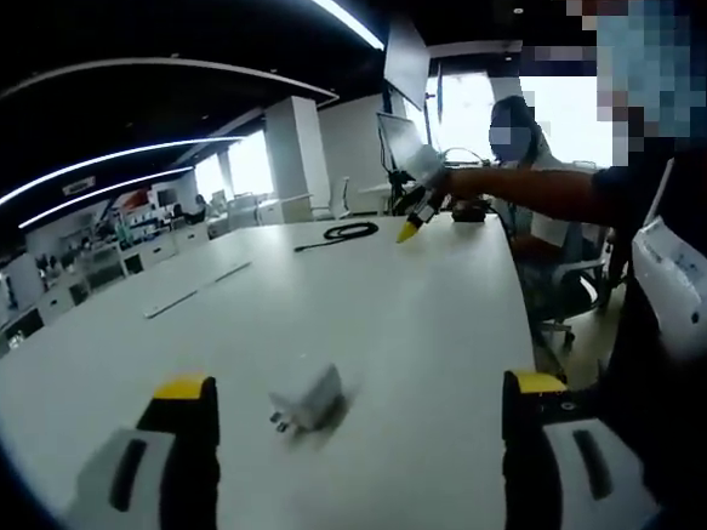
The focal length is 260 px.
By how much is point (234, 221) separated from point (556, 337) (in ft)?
9.817

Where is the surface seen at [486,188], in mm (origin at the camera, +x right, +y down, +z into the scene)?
(259, -147, 433)

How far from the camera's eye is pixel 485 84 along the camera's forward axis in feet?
10.861

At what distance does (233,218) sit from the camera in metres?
2.560

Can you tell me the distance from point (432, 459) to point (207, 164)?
7.475 meters

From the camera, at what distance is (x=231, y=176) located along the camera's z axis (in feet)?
18.516

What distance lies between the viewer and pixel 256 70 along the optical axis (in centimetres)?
257.8

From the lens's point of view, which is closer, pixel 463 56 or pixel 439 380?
pixel 439 380

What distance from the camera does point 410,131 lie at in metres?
1.019

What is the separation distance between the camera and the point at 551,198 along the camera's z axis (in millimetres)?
352

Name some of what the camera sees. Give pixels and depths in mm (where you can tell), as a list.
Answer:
- white table (360, 285): 390 mm
- coiled cable (346, 232)
- charger adapter (309, 400): 156 mm

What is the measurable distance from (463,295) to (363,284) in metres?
0.153

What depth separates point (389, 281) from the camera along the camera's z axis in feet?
1.259

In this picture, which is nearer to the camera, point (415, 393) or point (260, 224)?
point (415, 393)

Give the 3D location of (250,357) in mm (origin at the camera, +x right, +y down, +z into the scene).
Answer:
(-114, 102, 255)

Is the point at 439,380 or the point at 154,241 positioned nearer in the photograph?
the point at 439,380

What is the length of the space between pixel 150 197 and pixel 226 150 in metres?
2.355

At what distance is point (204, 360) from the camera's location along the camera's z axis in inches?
9.88
